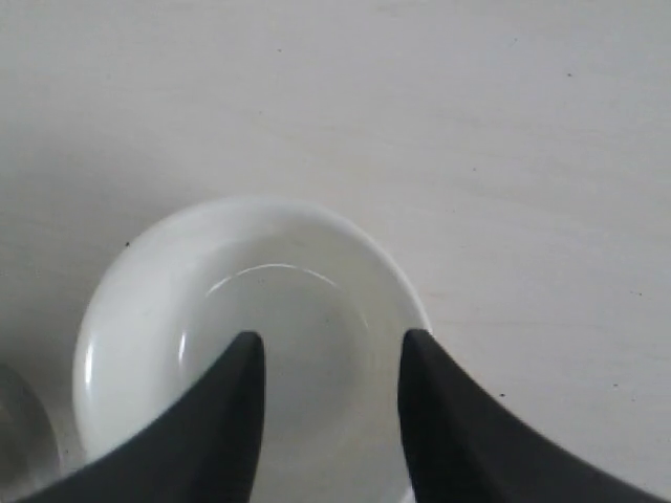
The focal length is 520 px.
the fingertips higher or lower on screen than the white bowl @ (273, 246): Lower.
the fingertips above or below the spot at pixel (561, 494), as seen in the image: Above.
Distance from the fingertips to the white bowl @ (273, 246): 9.0 cm.
